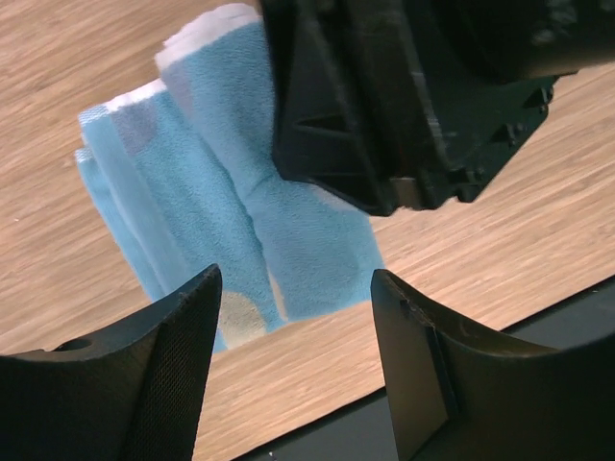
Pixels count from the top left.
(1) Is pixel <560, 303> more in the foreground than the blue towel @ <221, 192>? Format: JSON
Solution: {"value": false}
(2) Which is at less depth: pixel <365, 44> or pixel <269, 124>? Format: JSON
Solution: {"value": "pixel <365, 44>"}
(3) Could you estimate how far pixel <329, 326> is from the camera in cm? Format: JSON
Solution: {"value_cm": 22.8}
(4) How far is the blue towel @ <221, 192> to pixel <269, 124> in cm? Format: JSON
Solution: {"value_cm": 4.4}
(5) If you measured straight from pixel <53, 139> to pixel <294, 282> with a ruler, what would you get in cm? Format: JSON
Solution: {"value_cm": 14.8}
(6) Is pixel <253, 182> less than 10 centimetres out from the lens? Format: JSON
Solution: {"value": false}
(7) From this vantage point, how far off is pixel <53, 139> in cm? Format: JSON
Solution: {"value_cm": 19.7}
